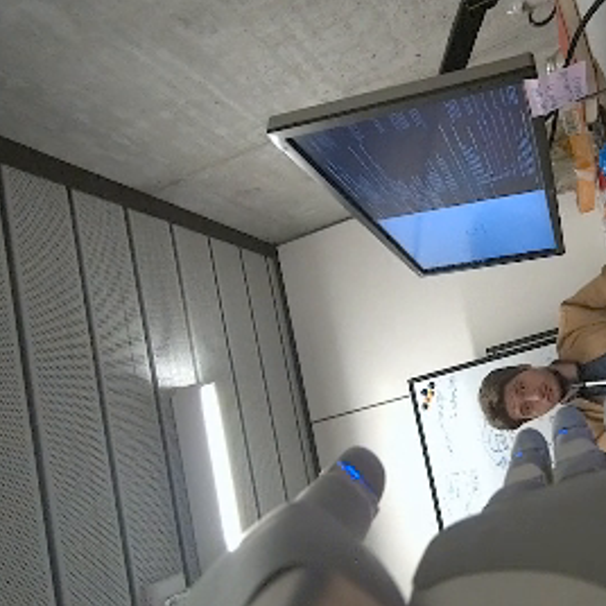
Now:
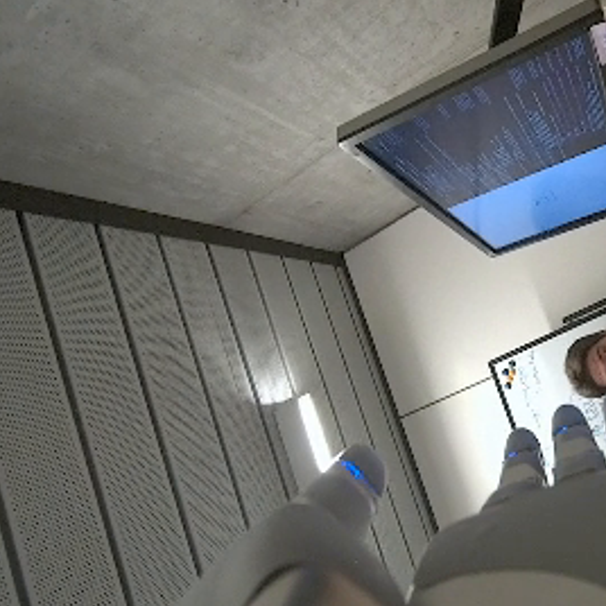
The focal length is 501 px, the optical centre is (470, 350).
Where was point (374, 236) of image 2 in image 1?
[311, 234]
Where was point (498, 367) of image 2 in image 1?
[417, 386]
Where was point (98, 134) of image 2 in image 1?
[14, 67]
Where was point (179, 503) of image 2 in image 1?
[42, 480]
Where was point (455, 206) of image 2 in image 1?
[386, 220]
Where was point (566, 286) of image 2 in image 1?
[492, 316]
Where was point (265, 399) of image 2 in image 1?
[164, 381]
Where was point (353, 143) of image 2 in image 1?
[283, 137]
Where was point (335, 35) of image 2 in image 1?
[295, 27]
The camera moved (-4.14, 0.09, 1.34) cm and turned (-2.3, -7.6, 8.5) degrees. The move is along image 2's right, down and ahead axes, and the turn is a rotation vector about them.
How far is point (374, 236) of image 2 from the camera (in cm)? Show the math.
Match in image 1: (311, 234)
Lens distortion: small, but non-square pixels can throw off triangulation
Depth ≈ 266.7 cm
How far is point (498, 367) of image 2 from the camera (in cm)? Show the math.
Match in image 1: (417, 386)
Lens distortion: small
Without the rotation = (417, 386) rotated by (2.3, 7.6, -8.5) degrees = (488, 368)
Shift in x = 488 - 498 = -10 px
Pixels from centre = 488 - 470 = 18 px
Depth = (focal length · move right - pixels from centre · move ahead) / shift = (501 · (-4.14) - 18 · 1.34) / (-10) = (-2074.14 - 24.12) / (-10) = -2098.26 / (-10) = 209.8 cm
